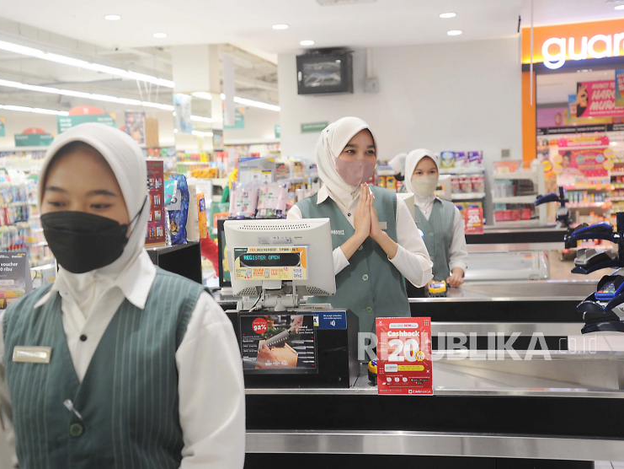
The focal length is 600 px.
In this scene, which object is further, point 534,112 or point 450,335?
point 534,112

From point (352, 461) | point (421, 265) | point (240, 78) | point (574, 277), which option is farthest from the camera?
point (240, 78)

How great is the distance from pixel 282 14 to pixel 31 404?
6413 mm

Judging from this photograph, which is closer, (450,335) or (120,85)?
(450,335)

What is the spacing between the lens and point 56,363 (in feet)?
3.90

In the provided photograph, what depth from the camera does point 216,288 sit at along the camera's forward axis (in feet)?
11.8

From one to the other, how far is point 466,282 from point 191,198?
312 cm

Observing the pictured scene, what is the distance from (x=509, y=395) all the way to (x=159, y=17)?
635cm

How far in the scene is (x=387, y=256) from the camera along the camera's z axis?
2.54 metres

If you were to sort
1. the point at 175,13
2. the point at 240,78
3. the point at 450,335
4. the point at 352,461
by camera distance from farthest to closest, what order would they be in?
1. the point at 240,78
2. the point at 175,13
3. the point at 450,335
4. the point at 352,461

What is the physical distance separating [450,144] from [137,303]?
836cm

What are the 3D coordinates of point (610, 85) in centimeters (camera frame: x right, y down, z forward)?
(477, -237, 963)

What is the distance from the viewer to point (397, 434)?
205 centimetres

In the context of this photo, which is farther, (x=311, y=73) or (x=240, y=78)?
(x=240, y=78)

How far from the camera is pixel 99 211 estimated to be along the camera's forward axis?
1214mm

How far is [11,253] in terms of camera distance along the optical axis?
233 centimetres

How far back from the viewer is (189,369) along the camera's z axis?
119cm

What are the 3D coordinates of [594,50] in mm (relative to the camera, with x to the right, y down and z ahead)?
(3950, -2577, 8453)

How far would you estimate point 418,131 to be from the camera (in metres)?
9.16

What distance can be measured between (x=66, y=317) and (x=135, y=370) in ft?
0.67

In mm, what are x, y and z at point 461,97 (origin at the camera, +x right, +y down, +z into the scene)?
(2225, -2032, 8958)

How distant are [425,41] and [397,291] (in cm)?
712

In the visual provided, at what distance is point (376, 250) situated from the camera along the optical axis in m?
2.56
